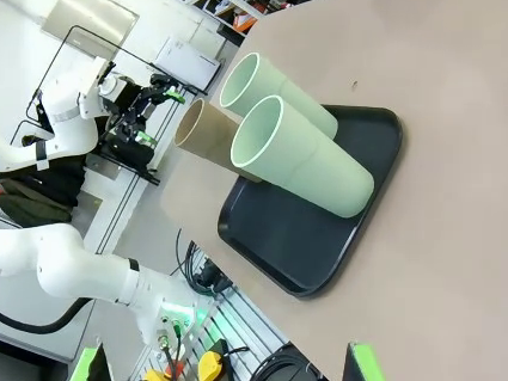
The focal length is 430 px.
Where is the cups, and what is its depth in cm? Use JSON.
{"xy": [304, 167], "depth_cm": 44.1}
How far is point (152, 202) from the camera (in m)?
4.12
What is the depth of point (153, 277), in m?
1.00
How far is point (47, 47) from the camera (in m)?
3.71
